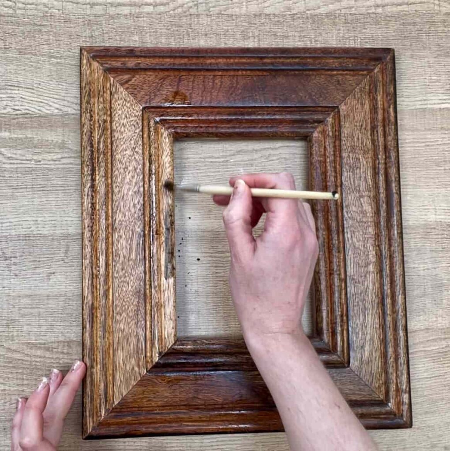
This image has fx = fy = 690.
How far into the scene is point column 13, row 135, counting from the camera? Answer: ~0.652 m
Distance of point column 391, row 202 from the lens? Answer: ~0.644 m
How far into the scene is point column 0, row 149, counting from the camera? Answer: ~0.649 m
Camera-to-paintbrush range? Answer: ~0.560 m
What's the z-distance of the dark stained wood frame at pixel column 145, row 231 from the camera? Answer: ~0.629 m
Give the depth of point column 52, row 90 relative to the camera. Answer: ~0.656 m
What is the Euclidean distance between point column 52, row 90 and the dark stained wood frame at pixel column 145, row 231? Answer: ~0.165 m
